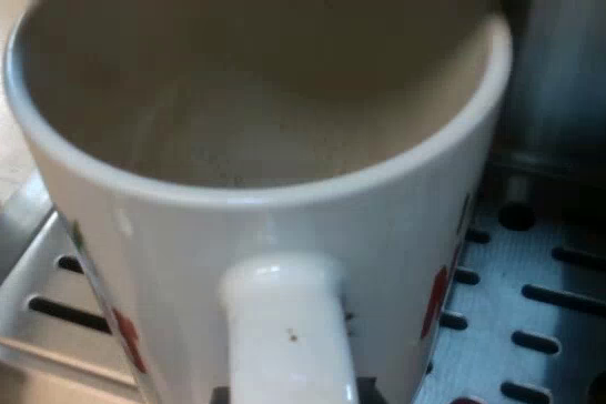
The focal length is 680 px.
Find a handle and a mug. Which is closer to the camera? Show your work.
Handle: pixel (291, 377), depth ≈ 8.5 cm
Mug: pixel (258, 133), depth ≈ 16.8 cm
Comparison: 8.5 < 16.8
Answer: handle
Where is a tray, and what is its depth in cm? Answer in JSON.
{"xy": [546, 333], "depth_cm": 18.7}
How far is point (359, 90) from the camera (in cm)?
15.6
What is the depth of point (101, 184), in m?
0.096
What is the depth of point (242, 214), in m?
0.092
